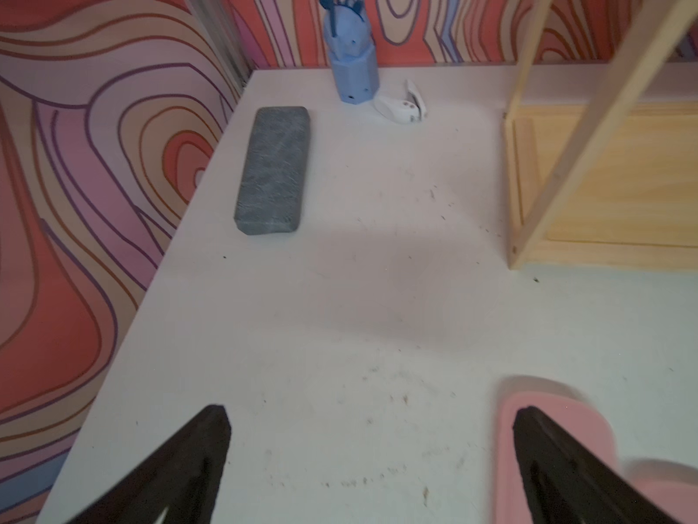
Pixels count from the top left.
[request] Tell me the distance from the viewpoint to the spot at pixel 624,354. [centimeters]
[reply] 22.1 cm
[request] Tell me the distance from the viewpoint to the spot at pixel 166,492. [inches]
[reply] 2.9 in
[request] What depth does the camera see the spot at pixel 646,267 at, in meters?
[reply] 0.220 m
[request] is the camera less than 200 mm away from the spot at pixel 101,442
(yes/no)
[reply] no
